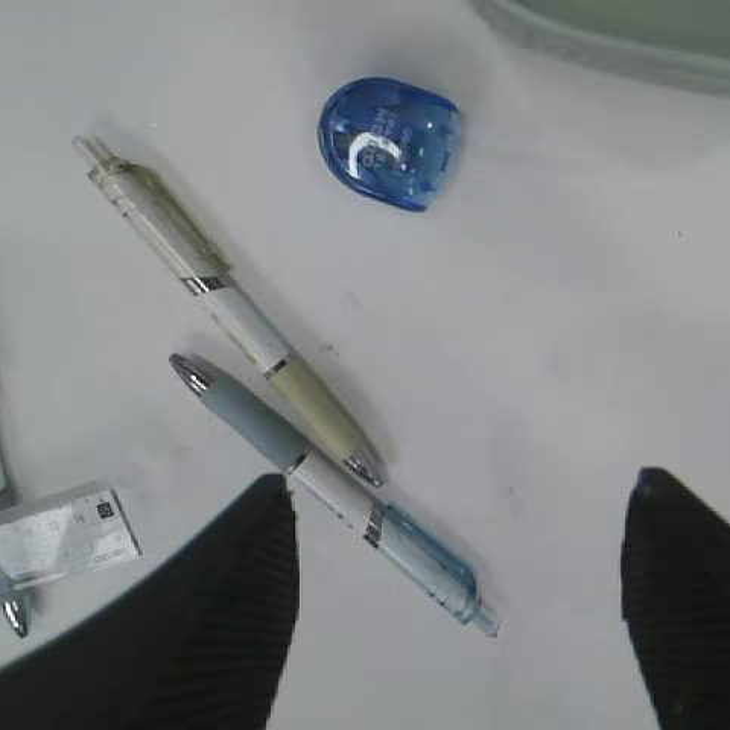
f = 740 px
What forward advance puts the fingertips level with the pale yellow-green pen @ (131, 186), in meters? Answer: About 0.14 m along the axis.
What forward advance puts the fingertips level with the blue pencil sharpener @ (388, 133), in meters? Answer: About 0.13 m along the axis.
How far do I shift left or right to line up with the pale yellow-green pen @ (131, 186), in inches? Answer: For the pale yellow-green pen @ (131, 186): 4 in to the left.
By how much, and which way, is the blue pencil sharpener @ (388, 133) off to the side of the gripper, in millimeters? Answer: 18 mm to the left.
